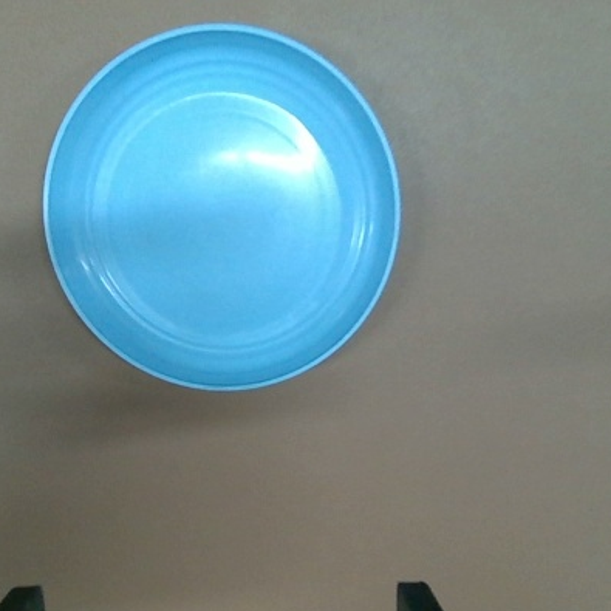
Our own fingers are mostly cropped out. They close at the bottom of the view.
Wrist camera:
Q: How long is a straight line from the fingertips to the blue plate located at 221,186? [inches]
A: 9.8 inches
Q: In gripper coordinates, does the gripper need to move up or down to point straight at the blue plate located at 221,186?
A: up
